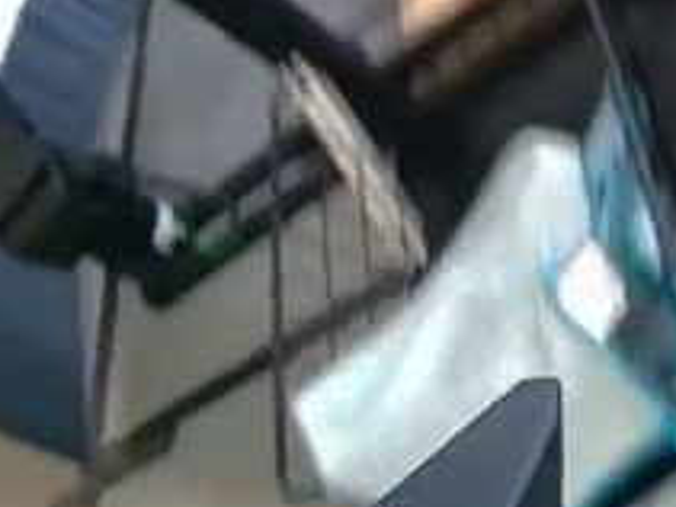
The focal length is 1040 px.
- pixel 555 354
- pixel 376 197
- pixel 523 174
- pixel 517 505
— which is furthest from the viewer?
pixel 376 197

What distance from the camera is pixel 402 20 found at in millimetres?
833

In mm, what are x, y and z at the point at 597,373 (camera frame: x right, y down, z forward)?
(100, 47, 396)

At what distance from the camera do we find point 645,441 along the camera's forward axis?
0.398 meters

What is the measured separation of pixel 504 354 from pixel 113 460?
2317mm

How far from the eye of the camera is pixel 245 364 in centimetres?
242.1

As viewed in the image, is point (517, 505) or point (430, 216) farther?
point (430, 216)

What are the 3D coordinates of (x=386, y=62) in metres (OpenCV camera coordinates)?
(0.037, -0.141, 0.788)

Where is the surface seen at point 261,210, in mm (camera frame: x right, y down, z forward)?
(-53, -33, 832)

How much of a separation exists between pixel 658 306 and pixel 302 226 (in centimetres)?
42.2

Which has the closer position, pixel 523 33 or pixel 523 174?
pixel 523 174

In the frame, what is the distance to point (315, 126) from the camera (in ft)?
2.360

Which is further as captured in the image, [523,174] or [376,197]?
[376,197]

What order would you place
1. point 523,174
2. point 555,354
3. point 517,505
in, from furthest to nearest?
1. point 523,174
2. point 555,354
3. point 517,505

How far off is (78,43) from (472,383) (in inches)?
127.07

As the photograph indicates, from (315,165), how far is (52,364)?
2.087m

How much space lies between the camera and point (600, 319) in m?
0.399

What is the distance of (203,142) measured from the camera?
295.8cm

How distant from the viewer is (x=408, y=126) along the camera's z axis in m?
0.745

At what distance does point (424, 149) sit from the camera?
0.749 metres

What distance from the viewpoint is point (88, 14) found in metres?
3.543

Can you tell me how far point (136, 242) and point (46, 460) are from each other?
211.9 centimetres

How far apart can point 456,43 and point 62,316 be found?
2.284 meters
